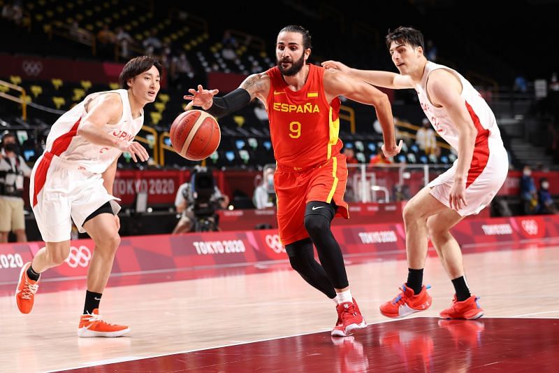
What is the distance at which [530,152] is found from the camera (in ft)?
99.1

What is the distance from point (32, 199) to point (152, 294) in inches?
131

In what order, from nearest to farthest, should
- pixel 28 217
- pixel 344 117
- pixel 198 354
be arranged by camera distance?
pixel 198 354 < pixel 28 217 < pixel 344 117

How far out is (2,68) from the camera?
68.9 feet

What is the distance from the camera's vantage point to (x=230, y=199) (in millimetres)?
18016

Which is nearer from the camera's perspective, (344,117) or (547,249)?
(547,249)

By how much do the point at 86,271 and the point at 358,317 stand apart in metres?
7.45

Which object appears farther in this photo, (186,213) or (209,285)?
(186,213)

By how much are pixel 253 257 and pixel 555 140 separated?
18.7m

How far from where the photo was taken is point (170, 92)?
22.3 metres

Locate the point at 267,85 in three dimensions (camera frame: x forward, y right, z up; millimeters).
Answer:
(6121, -85, 742)

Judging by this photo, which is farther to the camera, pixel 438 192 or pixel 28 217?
pixel 28 217

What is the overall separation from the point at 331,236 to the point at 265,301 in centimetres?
270

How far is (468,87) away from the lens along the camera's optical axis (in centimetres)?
621

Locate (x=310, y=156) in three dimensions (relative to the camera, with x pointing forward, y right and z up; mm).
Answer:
(6031, 226, 218)

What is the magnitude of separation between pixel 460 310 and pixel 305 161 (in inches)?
66.1

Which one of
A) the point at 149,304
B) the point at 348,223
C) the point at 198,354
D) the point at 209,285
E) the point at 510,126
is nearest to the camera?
the point at 198,354

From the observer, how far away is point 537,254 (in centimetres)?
1408

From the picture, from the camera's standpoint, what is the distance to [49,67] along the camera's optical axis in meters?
21.9

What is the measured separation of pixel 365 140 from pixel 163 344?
17.6m

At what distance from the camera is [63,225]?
6383mm

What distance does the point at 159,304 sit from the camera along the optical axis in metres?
8.48

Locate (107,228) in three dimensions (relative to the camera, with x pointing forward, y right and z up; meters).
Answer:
(6.30, -1.30, -0.32)
